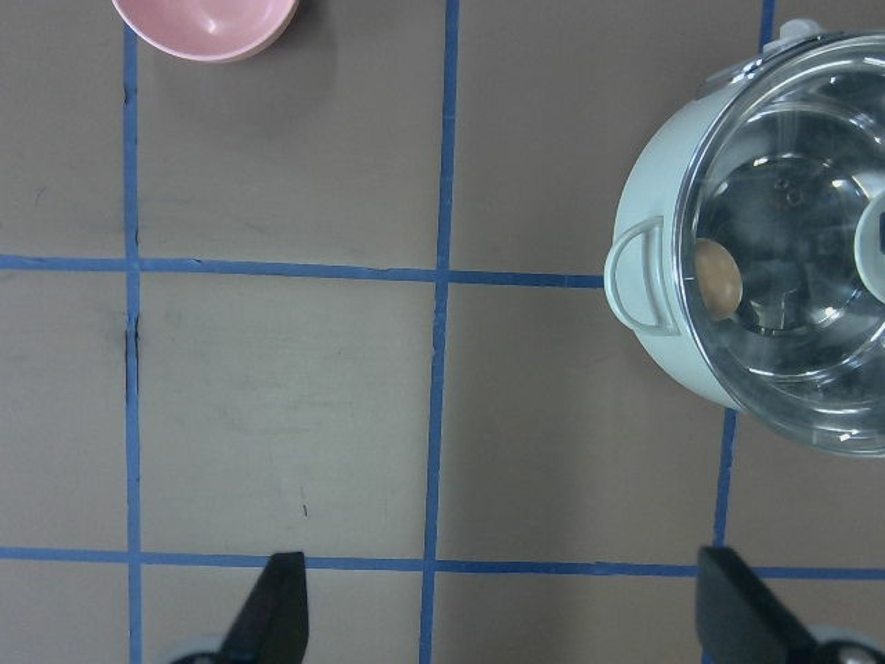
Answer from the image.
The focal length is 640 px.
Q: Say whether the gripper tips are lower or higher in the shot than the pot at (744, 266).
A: Lower.
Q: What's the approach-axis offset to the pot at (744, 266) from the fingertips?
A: 0.322 m.
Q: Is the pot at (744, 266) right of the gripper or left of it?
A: Right.
